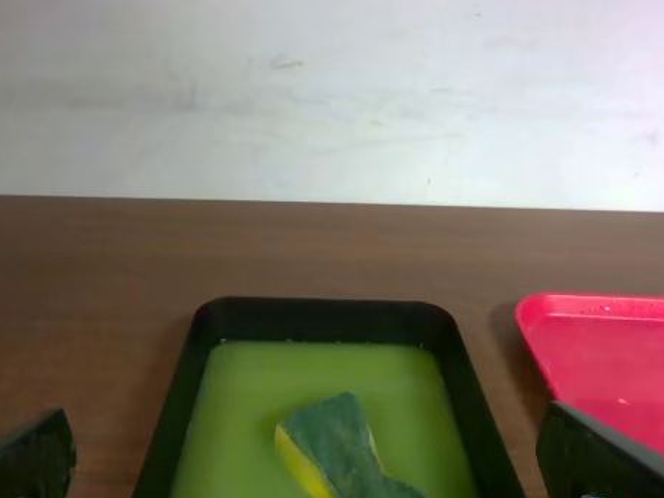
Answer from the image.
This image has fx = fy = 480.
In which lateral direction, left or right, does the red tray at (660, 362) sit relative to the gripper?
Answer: Right
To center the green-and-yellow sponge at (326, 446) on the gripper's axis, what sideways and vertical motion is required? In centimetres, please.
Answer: Right 0.9 cm, down 13.2 cm
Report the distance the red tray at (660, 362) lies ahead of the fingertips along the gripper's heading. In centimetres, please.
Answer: 22.7 cm
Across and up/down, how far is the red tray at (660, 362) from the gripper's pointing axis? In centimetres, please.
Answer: Right 27.5 cm, down 16.0 cm
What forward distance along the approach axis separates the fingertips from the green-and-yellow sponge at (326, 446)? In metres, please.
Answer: 0.119 m
